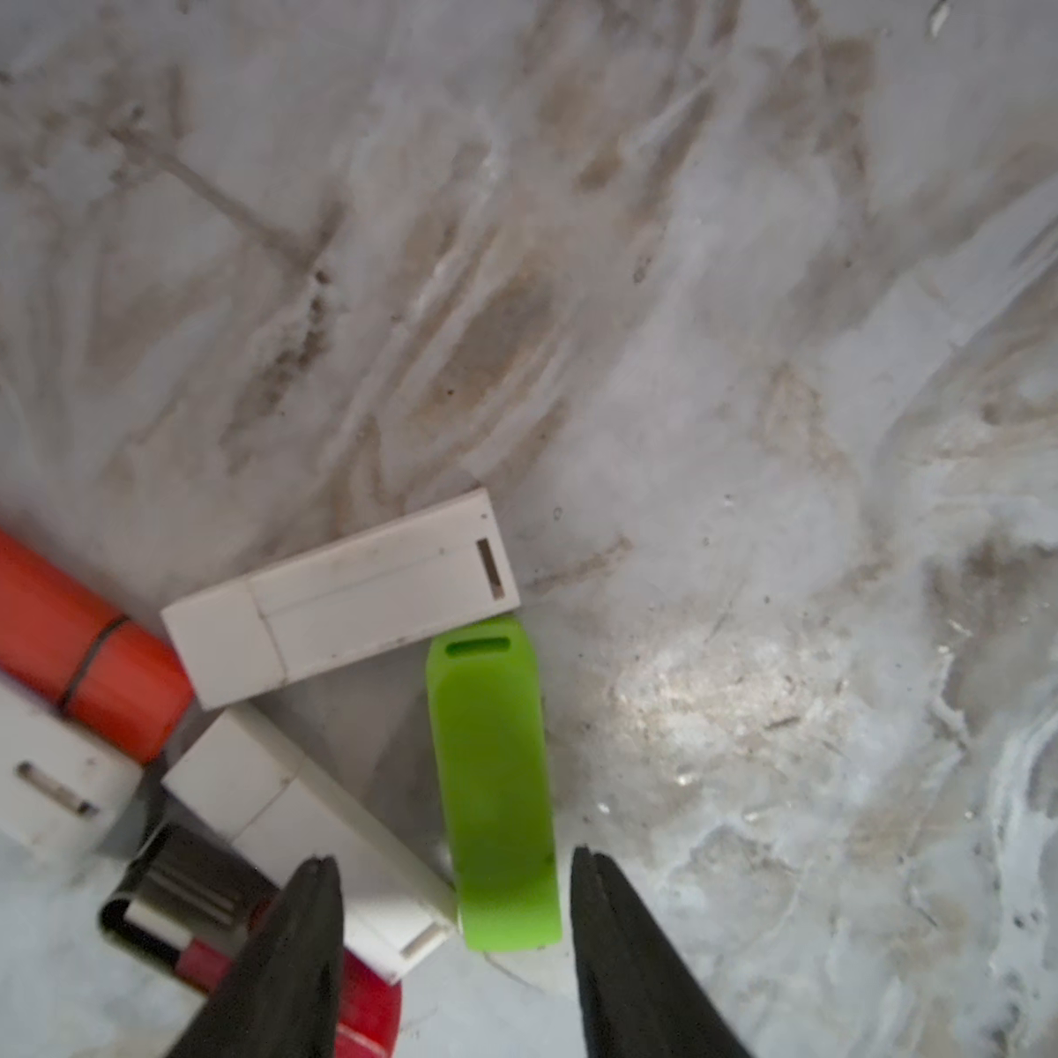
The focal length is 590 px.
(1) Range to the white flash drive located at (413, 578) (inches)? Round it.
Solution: 4 inches
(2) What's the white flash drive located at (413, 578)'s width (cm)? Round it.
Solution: 2 centimetres
